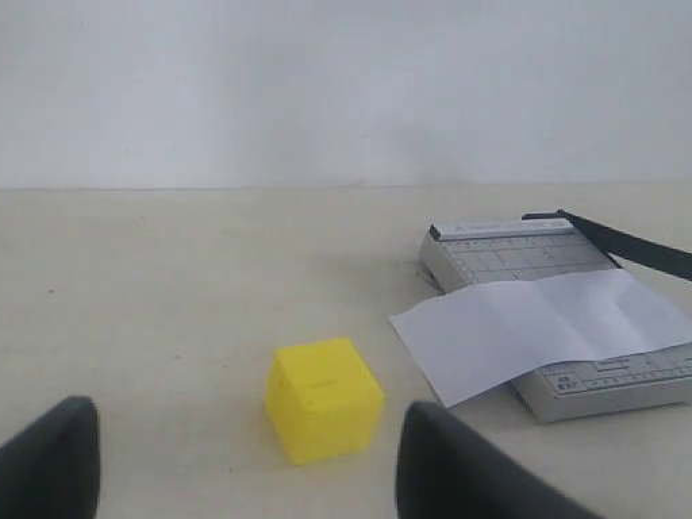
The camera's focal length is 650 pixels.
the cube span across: 88 mm
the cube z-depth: 443 mm
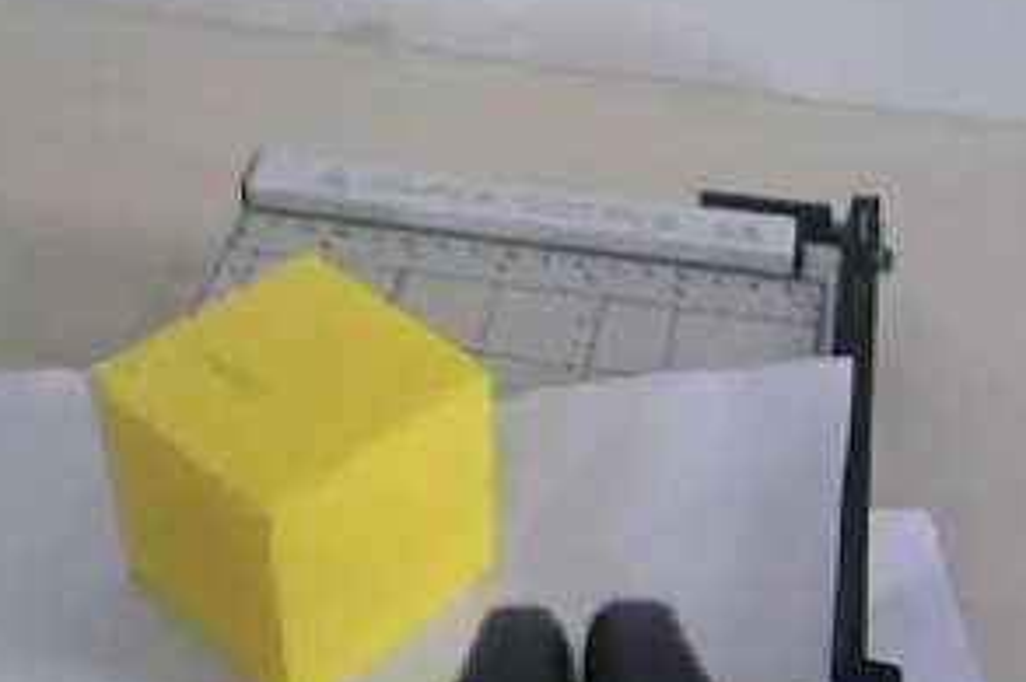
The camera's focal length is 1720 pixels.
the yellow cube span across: 90 mm
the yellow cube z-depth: 352 mm
